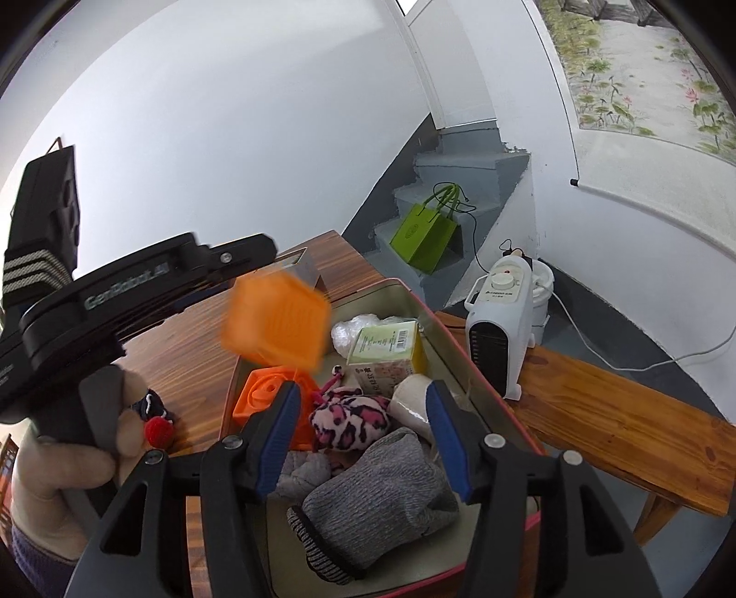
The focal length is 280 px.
Query: How far is the grey sock located at <382, 497> from pixel <447, 145>? No need to be exact.
Result: 205 centimeters
Query: How far is the green box located at <387, 345> from the red pom-pom located at <159, 430>? No need to be exact.
Result: 28 centimeters
Query: How far is the white heater located at <499, 331> from the leopard sock located at <350, 416>? No need to be exact.
Result: 32 centimeters
Query: How far is pixel <352, 556> from the white roll located at <414, 400>? No need to be exact.
Result: 10 centimeters
Query: How far is pixel <546, 132> from pixel <421, 288>? No need to be exact.
Result: 87 centimeters
Query: How far is pixel <519, 242> from pixel <256, 151>? No need to be exact.
Result: 162 centimeters
Query: From where this photo was taken, how far away is the red pom-pom located at <159, 430>? No need to be exact.
Result: 25 centimeters
Query: Quick one: depth of the white heater located at <499, 331>? No need to be exact.
Result: 40 centimeters
